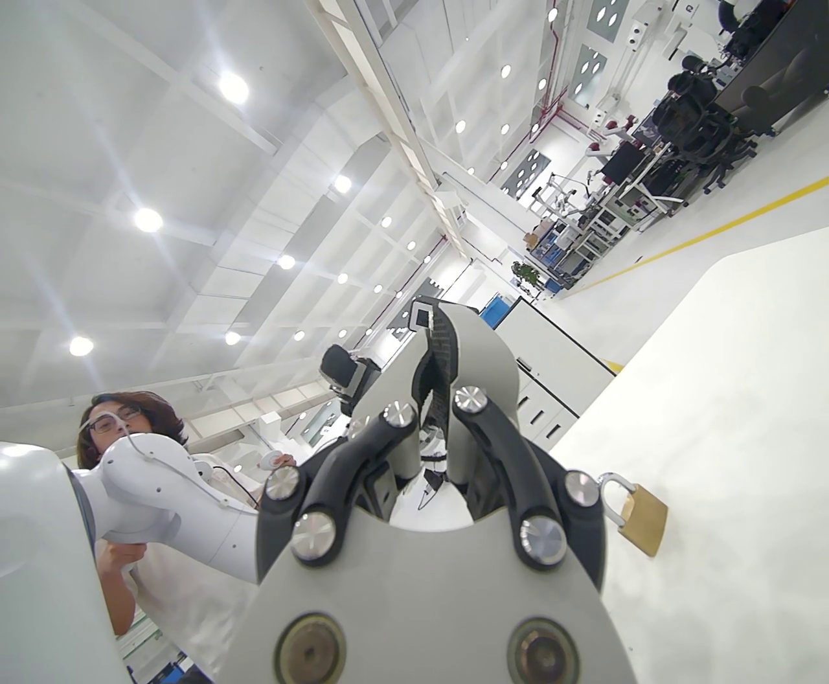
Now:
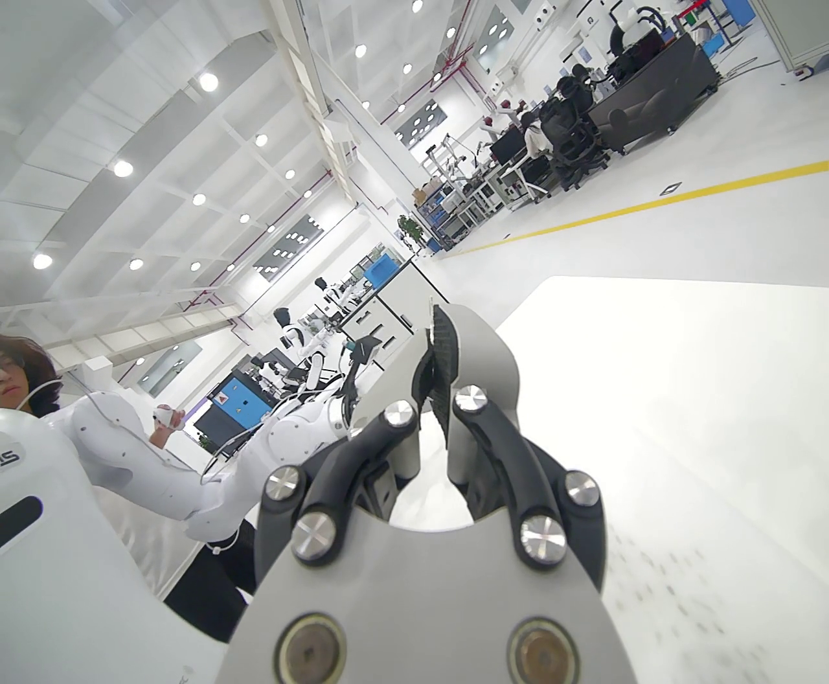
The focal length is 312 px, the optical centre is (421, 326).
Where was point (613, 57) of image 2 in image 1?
[728, 35]
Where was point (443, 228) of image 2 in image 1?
[560, 266]
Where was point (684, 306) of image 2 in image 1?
out of view
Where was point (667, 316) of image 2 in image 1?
out of view
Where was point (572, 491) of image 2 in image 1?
on the gripper
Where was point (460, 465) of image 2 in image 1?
on the gripper
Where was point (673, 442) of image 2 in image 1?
out of view
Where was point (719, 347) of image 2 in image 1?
out of view
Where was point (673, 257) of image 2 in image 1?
out of view
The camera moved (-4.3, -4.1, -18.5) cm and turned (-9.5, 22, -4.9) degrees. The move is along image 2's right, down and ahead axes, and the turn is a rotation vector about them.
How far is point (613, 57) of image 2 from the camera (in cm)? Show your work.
In image 1: (728, 35)
Lens distortion: too large to triangulate
Estimated depth ≈ 321.8 cm
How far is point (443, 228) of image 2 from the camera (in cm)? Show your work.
In image 1: (560, 266)
Lens distortion: small
Without the rotation = (560, 266) rotated by (9.5, -22, 4.9) degrees = (441, 225)
Disparity in y = 225 - 228 = -3 px, too small to triangulate
Estimated depth ≈ 606.0 cm
